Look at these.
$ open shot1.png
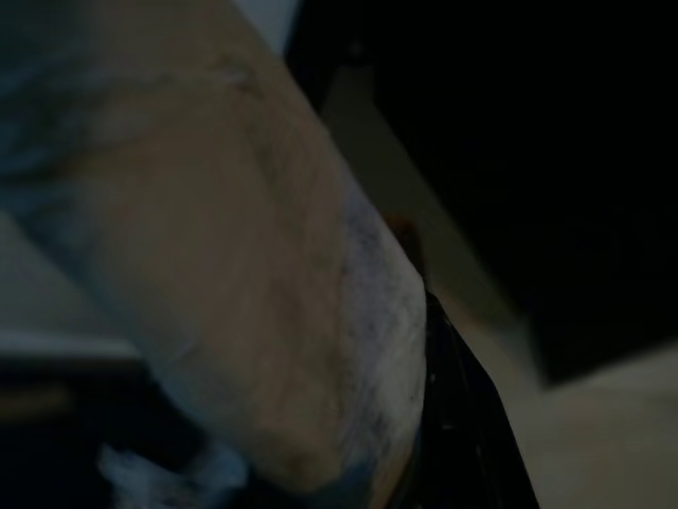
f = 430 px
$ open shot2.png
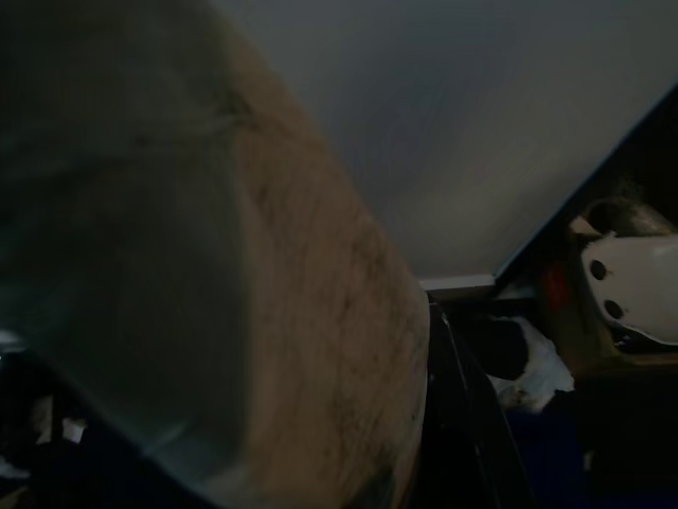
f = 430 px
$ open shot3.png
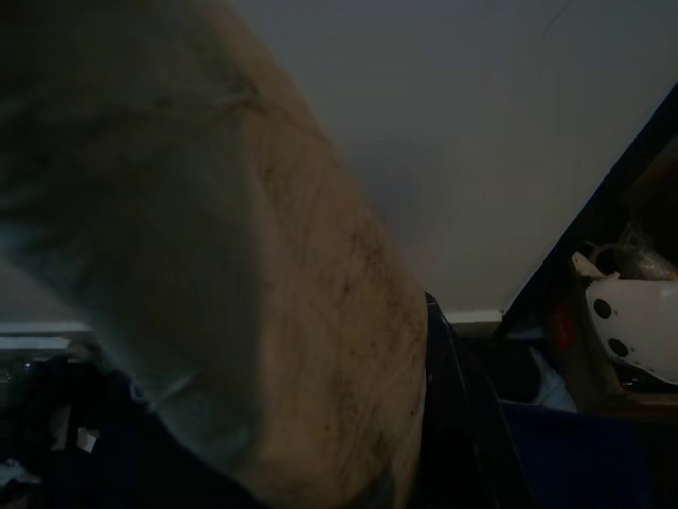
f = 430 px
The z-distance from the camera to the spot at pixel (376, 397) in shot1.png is 6.2cm.
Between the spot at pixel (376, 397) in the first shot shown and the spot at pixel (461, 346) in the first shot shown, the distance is 2.9cm.
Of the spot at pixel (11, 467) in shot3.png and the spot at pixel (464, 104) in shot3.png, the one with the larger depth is the spot at pixel (11, 467) in shot3.png.
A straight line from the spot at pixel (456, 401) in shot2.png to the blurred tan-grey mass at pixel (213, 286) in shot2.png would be 4.5cm long.
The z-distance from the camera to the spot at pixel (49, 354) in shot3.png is 69.8cm.
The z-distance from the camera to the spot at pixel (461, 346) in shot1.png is 8.4cm.
